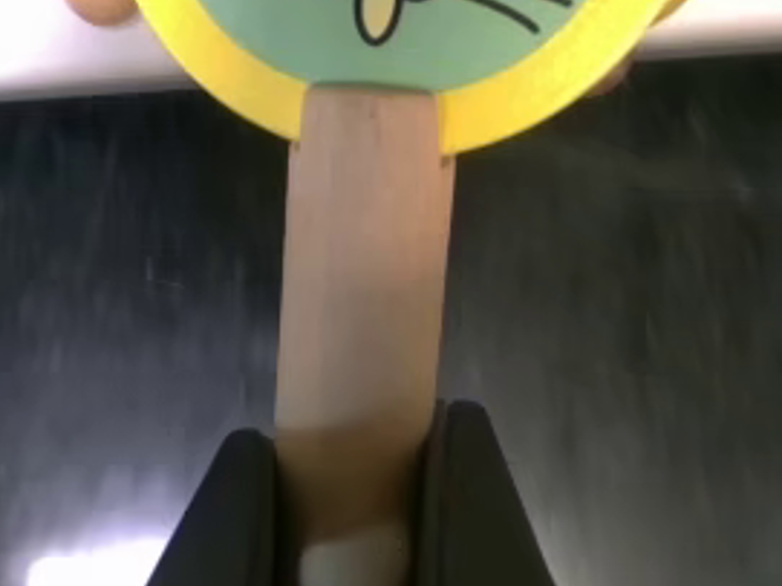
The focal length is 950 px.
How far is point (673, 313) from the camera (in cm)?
23.5
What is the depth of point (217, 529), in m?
0.078
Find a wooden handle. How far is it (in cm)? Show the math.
Location: (370, 168)
Opposite edges: (279, 376), (434, 387)
Size in the image = sqrt((434 - 279)^2 + (387 - 376)^2) = 155 px
True size: about 1.5 cm
Distance from the camera = focal length * true size / size in the image = 950 * 1.5 / 155 = 9.2 cm
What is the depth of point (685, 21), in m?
0.154
